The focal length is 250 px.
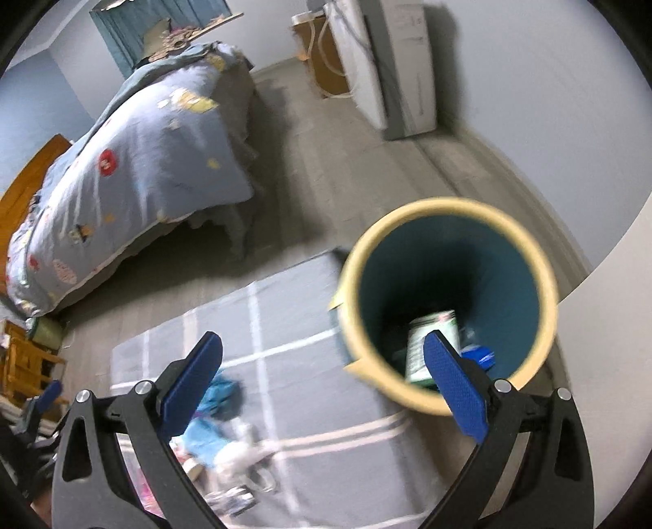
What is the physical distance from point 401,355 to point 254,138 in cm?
120.9

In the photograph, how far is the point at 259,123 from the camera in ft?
4.09

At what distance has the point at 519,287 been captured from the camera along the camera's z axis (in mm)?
259

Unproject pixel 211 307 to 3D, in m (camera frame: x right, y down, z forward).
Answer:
(-0.176, 0.066, 0.363)

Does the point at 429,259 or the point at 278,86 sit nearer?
the point at 429,259

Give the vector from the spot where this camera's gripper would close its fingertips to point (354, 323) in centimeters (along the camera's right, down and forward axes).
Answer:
(3.2, 2.3, 12.4)

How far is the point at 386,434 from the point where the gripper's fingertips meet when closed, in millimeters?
171

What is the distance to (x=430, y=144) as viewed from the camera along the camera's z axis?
30.18 inches

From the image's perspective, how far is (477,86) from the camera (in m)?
0.49

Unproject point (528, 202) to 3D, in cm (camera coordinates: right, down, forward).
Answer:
(56.6, -17.7, 50.1)

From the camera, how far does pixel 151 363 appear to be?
0.34 meters

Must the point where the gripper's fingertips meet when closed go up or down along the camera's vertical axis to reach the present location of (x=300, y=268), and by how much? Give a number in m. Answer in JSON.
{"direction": "up", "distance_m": 0.033}

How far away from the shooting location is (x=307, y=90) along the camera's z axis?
1.40m

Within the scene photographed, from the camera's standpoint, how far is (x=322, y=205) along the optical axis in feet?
2.43

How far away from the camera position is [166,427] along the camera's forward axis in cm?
5.4

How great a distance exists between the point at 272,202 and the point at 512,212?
75.5 centimetres

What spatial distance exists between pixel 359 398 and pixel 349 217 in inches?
20.77

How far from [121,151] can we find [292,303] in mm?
594

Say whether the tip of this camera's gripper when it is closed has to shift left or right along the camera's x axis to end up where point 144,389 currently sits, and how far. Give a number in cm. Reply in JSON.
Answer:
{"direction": "left", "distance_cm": 6.1}

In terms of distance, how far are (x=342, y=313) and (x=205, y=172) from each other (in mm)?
467

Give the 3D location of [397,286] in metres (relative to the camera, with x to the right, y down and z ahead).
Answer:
(0.125, 0.034, 0.404)

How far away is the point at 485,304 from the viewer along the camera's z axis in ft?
1.20

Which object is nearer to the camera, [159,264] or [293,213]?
[293,213]

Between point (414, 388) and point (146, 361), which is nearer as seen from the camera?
point (414, 388)

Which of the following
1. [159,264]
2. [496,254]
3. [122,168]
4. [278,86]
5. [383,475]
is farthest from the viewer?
[278,86]

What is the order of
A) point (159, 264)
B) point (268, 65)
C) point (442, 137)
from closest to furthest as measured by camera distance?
1. point (442, 137)
2. point (159, 264)
3. point (268, 65)

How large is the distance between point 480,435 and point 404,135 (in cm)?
97.1
